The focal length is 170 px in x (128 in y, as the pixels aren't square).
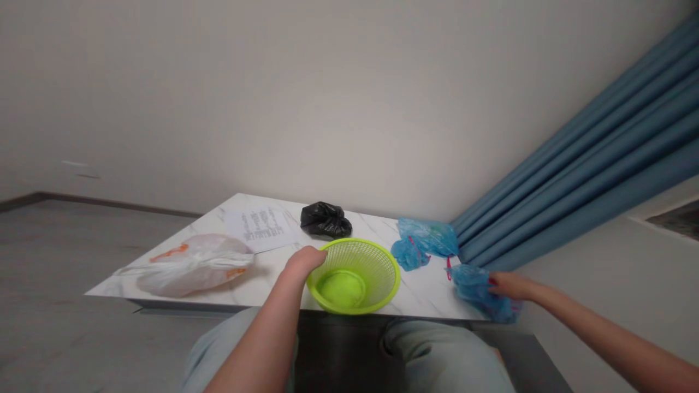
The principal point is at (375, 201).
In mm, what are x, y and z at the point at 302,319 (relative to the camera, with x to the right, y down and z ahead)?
(-250, 536, 588)

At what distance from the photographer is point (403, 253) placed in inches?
29.57

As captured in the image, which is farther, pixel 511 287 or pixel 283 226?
pixel 283 226

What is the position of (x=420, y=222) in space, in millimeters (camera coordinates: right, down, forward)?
(235, 143, 909)

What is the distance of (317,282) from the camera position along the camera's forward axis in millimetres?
591

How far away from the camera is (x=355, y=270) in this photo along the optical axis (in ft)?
2.165

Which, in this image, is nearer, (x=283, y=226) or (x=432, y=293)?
(x=432, y=293)

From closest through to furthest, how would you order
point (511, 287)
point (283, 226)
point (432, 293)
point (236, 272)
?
point (511, 287) → point (236, 272) → point (432, 293) → point (283, 226)

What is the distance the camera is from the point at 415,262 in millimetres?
730

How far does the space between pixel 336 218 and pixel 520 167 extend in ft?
2.778

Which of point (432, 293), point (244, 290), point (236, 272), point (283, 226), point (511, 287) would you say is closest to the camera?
point (511, 287)

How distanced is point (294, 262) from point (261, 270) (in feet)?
1.222

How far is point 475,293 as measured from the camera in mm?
601

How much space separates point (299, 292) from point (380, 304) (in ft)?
0.717

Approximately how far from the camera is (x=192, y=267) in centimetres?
37.3

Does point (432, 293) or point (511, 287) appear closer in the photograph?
point (511, 287)

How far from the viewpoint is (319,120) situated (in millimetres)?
1800

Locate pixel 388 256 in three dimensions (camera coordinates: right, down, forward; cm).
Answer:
(4.0, 23.3, 55.1)

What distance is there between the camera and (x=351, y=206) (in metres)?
1.689

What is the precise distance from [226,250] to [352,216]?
0.623 meters

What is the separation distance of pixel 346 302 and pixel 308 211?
1.484 feet

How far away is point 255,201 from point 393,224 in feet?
2.451

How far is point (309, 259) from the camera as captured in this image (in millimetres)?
359
